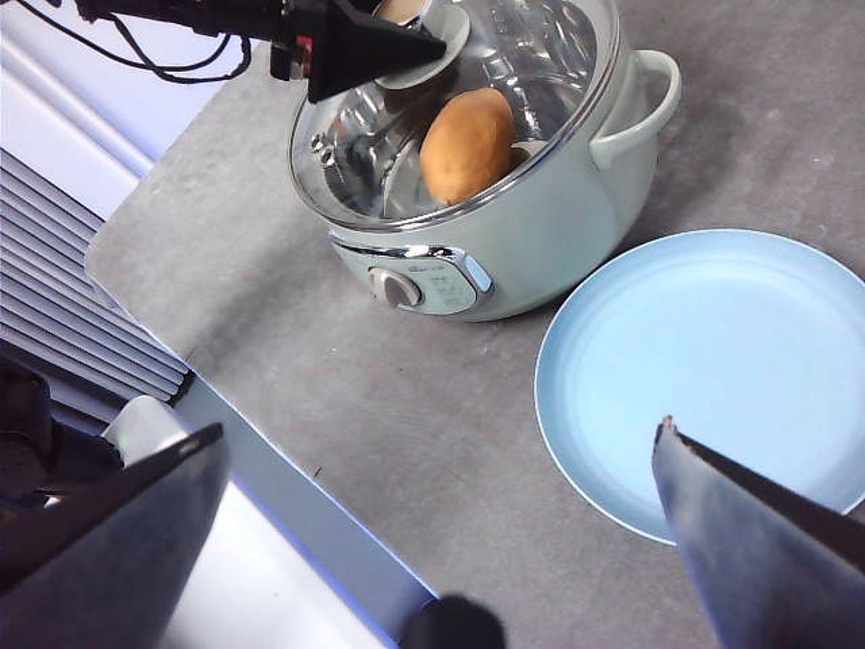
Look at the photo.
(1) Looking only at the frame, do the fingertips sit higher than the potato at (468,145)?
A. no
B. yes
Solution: A
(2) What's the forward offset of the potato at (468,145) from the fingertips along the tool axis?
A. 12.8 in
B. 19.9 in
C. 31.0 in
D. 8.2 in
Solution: A
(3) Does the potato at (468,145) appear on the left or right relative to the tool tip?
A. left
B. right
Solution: B
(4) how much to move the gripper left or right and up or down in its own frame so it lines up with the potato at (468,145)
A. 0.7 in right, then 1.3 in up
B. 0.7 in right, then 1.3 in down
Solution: A
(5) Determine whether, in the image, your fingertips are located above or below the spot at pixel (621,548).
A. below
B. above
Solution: B
